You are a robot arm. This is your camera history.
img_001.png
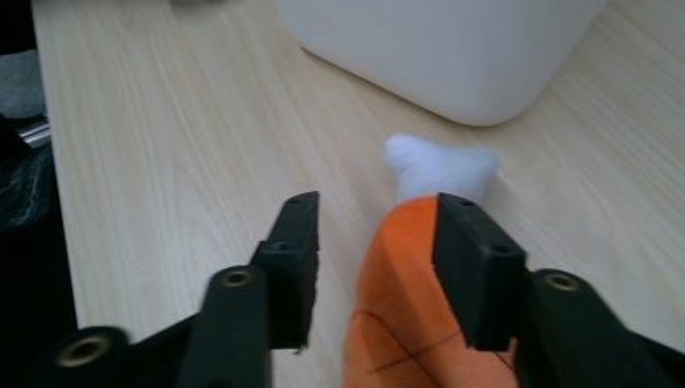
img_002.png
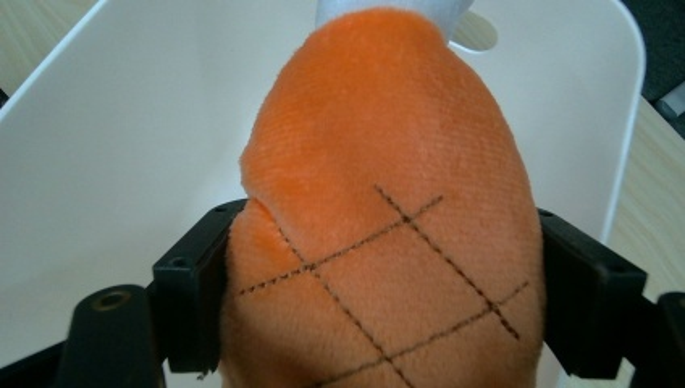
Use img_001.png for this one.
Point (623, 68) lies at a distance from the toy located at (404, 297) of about 20.4 centimeters.
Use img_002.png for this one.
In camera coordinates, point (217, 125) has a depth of 22.8 centimeters.
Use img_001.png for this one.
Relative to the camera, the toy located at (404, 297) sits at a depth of 11.8 centimeters.
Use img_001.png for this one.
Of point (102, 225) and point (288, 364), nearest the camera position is point (288, 364).
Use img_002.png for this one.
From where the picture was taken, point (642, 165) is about 28.5 centimeters away.
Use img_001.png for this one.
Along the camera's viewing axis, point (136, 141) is 21.9 centimeters out.
